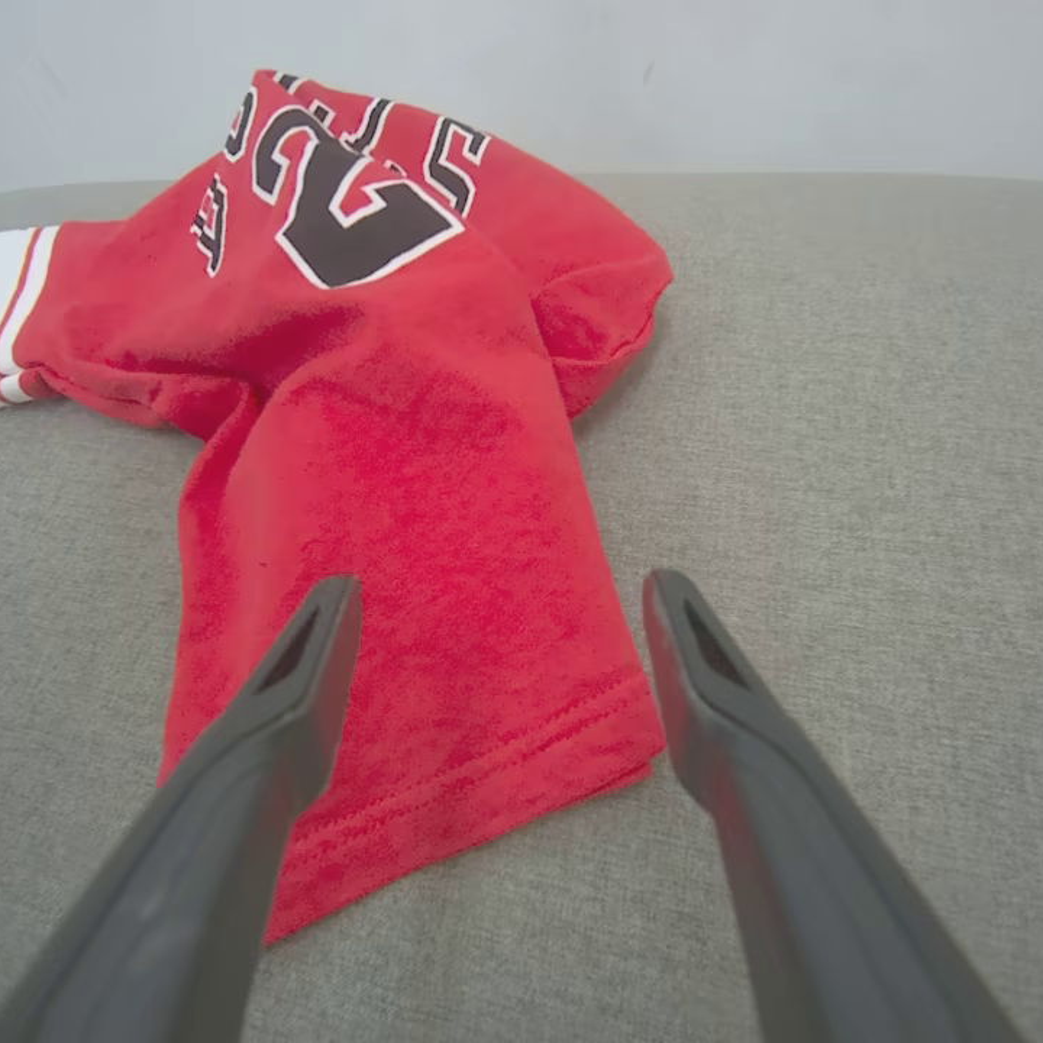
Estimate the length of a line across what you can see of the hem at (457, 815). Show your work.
True size: about 1.7 cm
Edges: (439, 774), (472, 848)
Size in pixels = sqrt((472 - 439)^2 + (848 - 774)^2) = 81 px
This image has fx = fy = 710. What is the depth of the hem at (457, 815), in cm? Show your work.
Depth = focal length * true size / size in pixels = 710 * 1.7 / 81 = 14.9 cm
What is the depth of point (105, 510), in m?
0.23
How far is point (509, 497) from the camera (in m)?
0.17
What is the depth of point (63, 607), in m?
0.21
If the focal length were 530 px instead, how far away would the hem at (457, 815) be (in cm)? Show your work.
Depth = focal length * true size / size in pixels = 530 * 1.7 / 81 = 11.1 cm
